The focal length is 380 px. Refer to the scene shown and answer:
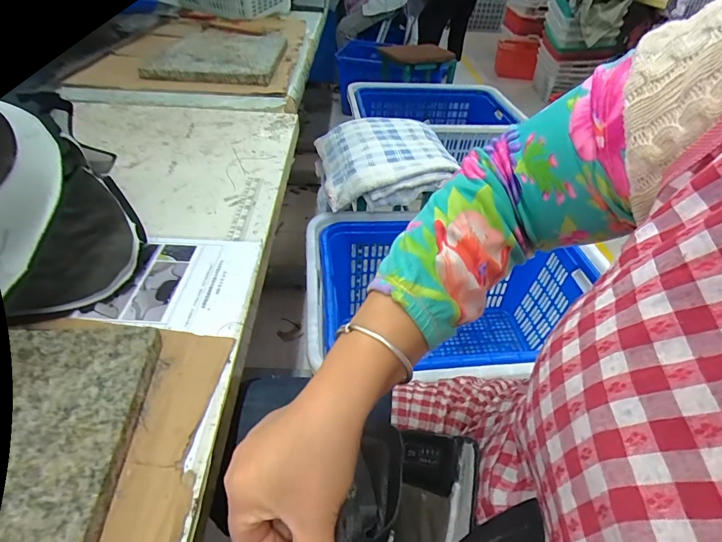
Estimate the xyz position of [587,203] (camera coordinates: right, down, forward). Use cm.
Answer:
(15.0, -4.5, 25.4)

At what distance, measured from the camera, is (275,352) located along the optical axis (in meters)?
1.245

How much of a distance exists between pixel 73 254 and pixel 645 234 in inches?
20.15

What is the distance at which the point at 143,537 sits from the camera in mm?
258

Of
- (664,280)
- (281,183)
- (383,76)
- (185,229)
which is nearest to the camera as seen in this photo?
(664,280)

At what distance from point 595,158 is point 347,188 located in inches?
34.28

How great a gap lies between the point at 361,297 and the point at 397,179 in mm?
447

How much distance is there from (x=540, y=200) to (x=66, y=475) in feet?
1.253

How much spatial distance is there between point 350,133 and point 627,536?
126.5cm

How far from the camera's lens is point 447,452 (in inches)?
12.28

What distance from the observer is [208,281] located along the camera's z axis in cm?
44.3

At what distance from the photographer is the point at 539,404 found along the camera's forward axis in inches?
7.08

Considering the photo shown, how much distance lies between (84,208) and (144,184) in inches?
5.50

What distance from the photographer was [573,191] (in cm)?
25.5

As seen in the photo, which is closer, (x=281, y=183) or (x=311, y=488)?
(x=311, y=488)

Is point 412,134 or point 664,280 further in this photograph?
point 412,134

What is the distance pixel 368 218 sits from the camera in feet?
3.784

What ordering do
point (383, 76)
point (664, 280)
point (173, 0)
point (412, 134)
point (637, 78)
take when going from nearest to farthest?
point (664, 280) < point (637, 78) < point (412, 134) < point (173, 0) < point (383, 76)

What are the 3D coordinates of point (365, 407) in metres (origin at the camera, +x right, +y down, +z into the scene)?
(0.003, 0.085, 0.239)

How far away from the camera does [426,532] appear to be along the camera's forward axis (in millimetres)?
287

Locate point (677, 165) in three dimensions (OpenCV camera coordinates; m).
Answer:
(0.152, -0.051, 0.185)

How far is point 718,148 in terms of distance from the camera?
0.551 ft
